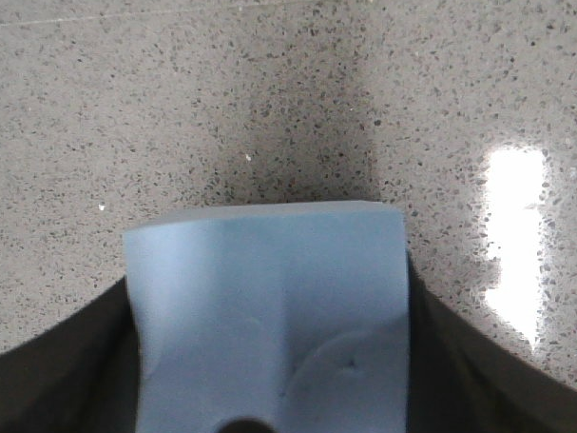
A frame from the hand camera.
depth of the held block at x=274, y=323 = 95 mm.
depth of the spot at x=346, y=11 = 226 mm.
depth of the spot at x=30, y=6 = 276 mm.
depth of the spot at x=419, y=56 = 217 mm.
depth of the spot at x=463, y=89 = 213 mm.
